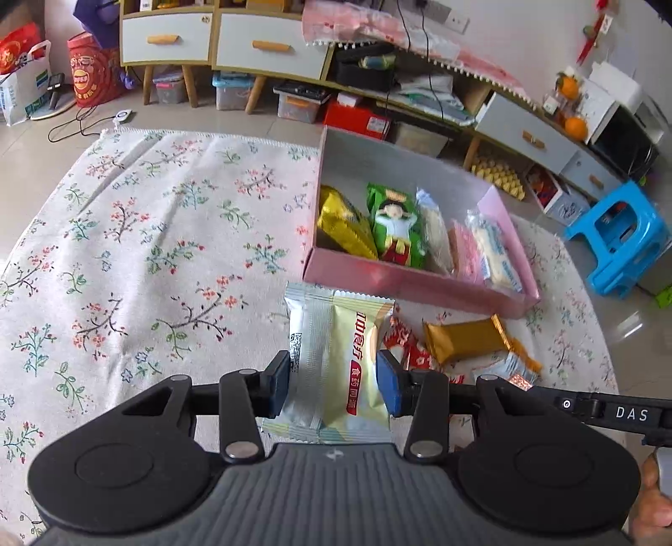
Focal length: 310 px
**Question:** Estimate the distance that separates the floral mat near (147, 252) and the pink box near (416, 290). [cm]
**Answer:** 23.5 centimetres

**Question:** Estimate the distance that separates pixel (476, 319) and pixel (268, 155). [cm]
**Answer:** 29.4 centimetres

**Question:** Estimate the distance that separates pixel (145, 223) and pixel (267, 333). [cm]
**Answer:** 15.8 centimetres

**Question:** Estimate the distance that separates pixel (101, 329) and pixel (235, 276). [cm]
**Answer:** 11.9 centimetres

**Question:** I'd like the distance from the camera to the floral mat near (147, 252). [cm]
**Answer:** 23.2 centimetres

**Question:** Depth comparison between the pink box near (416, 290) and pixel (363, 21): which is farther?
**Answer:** pixel (363, 21)

